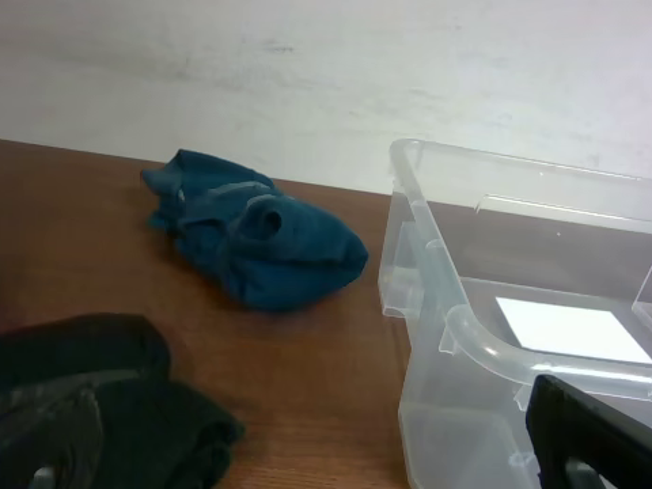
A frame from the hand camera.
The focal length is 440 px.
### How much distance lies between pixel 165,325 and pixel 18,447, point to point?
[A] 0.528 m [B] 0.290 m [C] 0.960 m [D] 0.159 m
B

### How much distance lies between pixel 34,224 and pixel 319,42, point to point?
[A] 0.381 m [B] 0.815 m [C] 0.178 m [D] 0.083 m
A

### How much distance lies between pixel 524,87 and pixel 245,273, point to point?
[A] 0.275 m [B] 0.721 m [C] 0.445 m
C

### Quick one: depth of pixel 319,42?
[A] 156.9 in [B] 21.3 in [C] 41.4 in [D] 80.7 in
B

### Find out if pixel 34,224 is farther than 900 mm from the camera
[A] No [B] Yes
A

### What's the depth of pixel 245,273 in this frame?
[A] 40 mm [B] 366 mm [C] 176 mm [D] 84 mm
B

